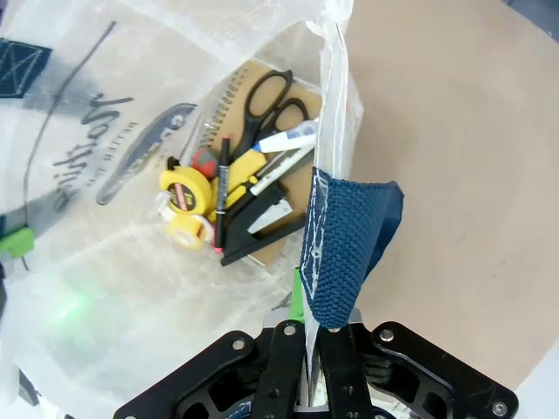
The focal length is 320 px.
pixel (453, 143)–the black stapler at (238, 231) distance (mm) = 267
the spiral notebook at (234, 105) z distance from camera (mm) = 349
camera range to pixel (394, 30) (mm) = 295
